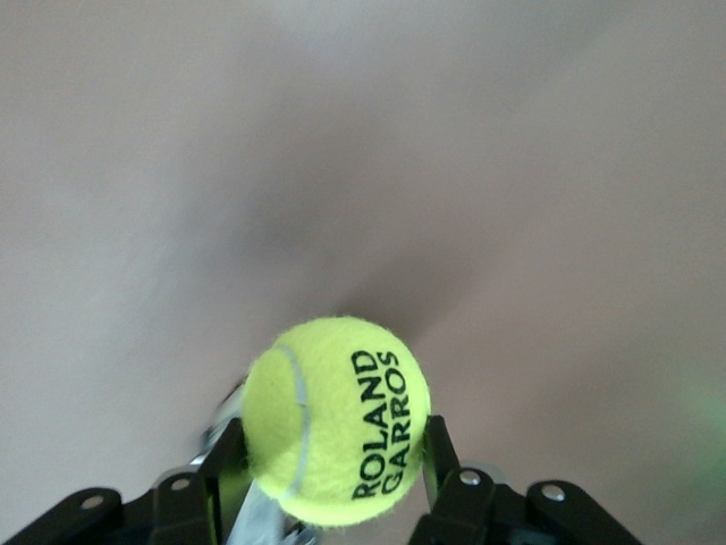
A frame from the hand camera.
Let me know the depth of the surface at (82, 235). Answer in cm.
35.7

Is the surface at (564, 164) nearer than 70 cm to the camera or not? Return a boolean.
True

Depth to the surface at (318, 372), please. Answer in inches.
5.1

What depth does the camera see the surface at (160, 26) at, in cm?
28.6

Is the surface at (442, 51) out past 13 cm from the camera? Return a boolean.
True

